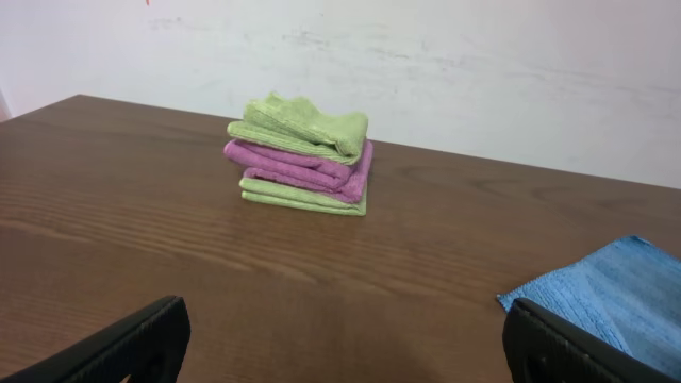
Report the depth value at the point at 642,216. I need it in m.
0.508 meters.
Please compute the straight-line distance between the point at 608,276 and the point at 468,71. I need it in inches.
14.7 inches.
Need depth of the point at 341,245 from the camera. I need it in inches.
14.8 inches.
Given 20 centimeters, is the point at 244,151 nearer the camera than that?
No.
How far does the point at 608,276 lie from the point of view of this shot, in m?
0.380 meters.
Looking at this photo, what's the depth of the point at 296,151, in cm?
39.1 centimeters.
